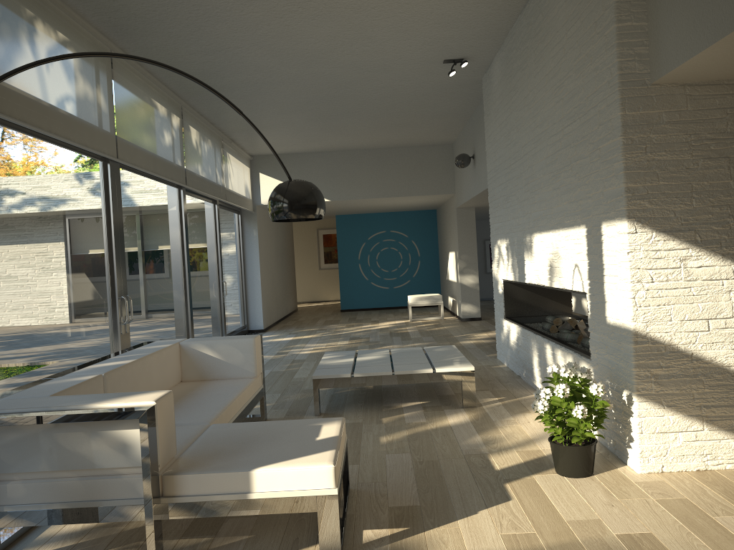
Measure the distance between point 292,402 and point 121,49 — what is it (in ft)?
10.9

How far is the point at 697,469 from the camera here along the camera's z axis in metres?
3.19

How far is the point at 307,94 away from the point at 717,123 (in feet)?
15.7

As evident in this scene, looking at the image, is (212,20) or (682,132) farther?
(212,20)

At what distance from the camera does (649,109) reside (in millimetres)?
3176

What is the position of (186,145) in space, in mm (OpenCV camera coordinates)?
(-2038, -1365, 7157)

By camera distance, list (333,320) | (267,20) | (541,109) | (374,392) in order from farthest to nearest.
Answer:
1. (333,320)
2. (374,392)
3. (267,20)
4. (541,109)

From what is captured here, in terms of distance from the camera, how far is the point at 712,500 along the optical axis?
2.82 metres

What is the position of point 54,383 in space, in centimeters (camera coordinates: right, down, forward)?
(-149, 56, 302)

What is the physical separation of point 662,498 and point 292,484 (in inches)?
66.6

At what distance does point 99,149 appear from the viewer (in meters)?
4.86

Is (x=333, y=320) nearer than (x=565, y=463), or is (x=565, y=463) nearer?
(x=565, y=463)

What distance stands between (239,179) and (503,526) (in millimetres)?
8063

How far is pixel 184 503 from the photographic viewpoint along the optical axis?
8.08 feet

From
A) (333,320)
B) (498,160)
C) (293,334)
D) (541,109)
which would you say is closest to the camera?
(541,109)

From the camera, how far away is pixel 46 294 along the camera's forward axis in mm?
4095

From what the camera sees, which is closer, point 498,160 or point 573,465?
point 573,465

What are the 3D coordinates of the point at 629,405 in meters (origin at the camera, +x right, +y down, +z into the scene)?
(1.34, 0.71, 3.25)

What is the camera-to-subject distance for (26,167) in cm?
395

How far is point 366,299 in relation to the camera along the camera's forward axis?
14.4 meters

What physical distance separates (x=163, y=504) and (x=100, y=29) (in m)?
3.90

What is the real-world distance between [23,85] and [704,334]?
408cm

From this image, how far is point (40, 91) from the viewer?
4.03 meters
